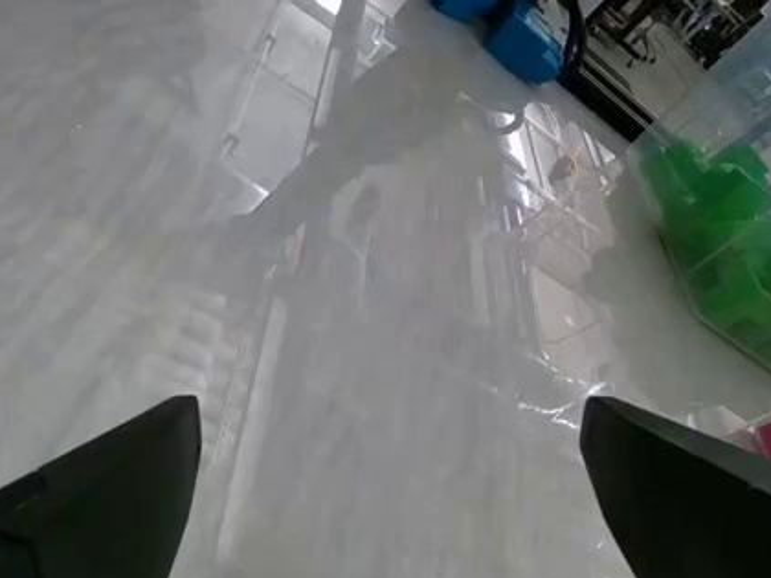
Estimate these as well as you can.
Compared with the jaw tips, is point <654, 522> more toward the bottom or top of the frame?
Point <654, 522> is closer to the bottom edge than the jaw tips.
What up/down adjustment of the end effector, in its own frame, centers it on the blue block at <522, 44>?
The up/down move of the end effector in its own frame that lines it up with the blue block at <522, 44> is 0.102 m up.
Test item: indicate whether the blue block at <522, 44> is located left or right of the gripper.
Horizontally, the blue block at <522, 44> is offset from the gripper to the right.
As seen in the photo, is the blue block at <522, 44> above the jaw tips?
Yes.
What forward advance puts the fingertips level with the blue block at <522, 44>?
The axial distance from the jaws to the blue block at <522, 44> is 0.399 m.
